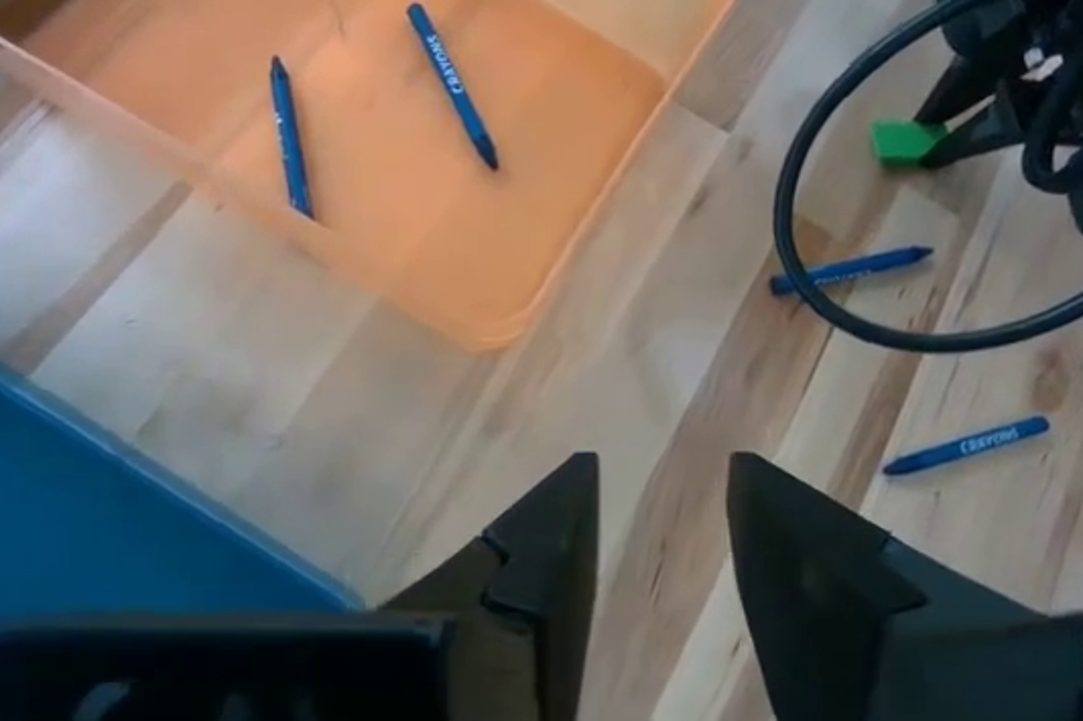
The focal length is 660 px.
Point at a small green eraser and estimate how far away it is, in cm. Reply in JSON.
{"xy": [905, 141], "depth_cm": 33.3}
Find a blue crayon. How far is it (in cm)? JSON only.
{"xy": [982, 443], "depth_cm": 30.0}
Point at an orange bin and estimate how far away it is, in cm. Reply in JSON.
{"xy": [454, 234], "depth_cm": 28.5}
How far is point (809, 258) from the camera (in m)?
0.314
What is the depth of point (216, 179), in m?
0.272
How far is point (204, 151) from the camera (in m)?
0.274
